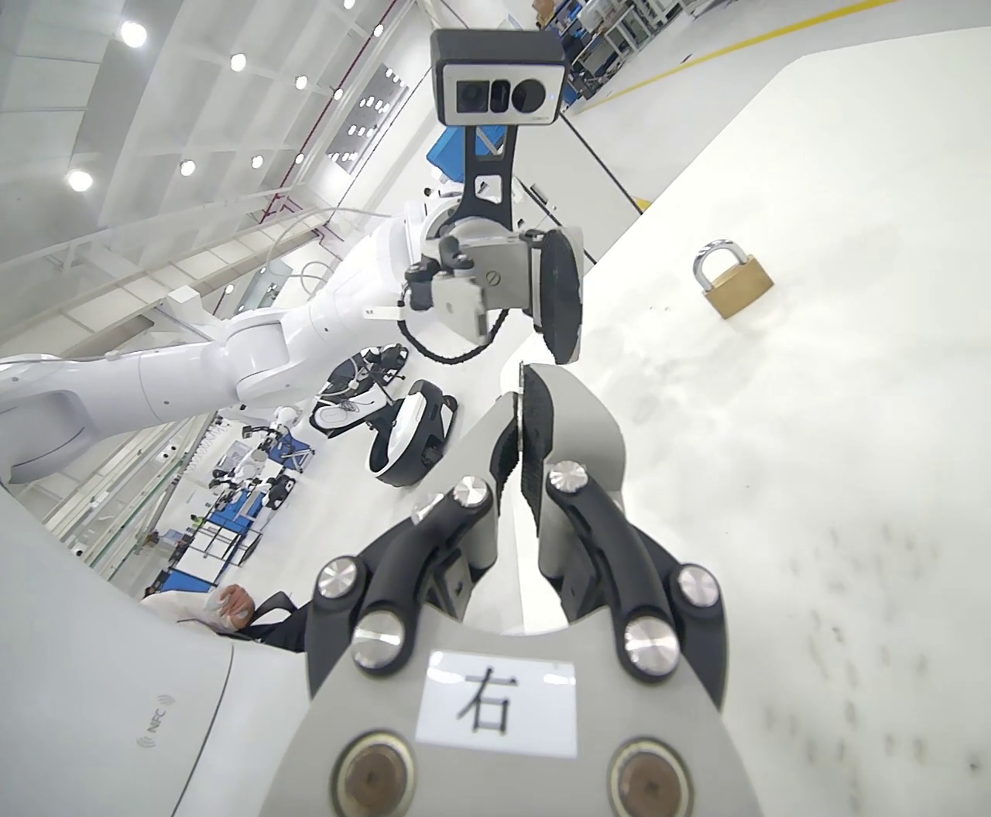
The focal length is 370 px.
The depth of the white label located at (480, 702) is 0.049 m.
In this image, the depth of the silver shackle is roughly 0.280 m.
In real life, the white label located at (480, 702) is about 0.021 m long.
The vector from the padlock located at (745, 282) to the white label located at (480, 702) has a length of 0.326 m.
The depth of the padlock is 0.281 m.
